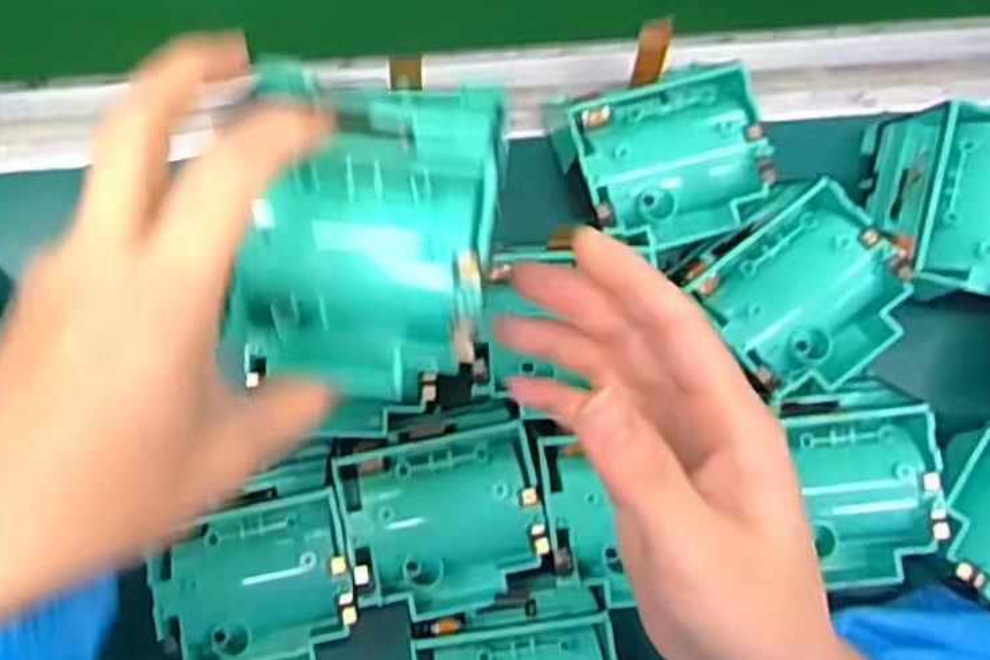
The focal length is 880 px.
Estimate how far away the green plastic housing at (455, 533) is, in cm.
33.5
